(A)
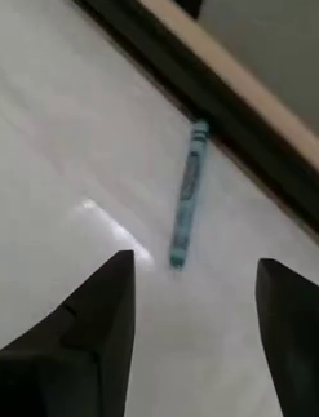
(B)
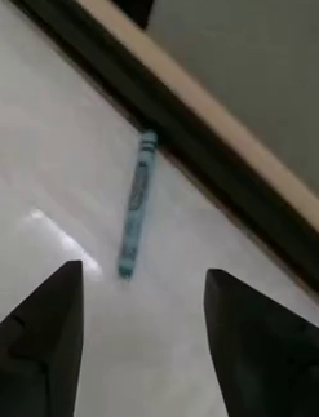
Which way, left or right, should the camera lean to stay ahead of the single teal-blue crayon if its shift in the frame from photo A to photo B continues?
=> left
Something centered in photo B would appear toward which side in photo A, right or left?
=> right
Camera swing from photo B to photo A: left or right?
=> left
